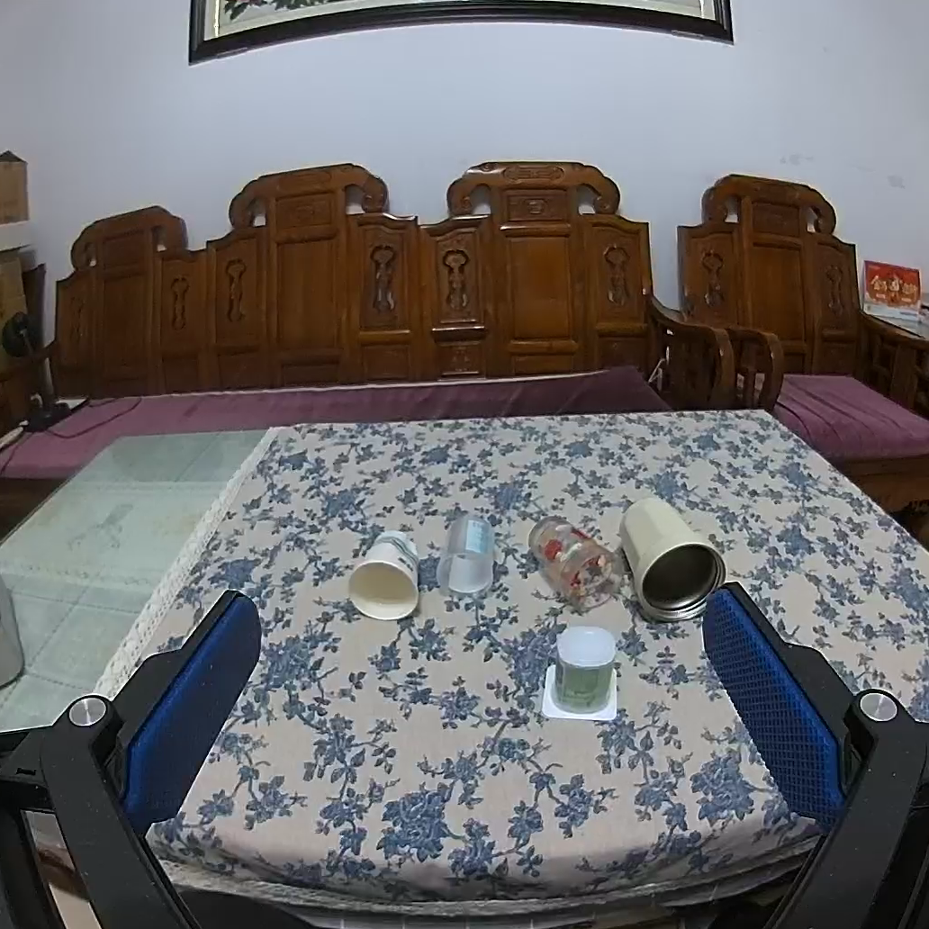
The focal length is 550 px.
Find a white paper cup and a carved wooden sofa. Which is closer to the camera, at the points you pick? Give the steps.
White paper cup: pixel (383, 577), depth ≈ 52.7 cm
Carved wooden sofa: pixel (359, 302), depth ≈ 163.0 cm
Depths: 52.7 < 163.0
Closer to the camera: white paper cup
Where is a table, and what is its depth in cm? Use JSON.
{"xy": [449, 798], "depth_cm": 34.5}
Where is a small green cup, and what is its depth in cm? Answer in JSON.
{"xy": [584, 673], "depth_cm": 39.8}
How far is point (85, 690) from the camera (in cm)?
40.5
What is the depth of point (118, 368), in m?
1.65
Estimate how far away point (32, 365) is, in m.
1.49
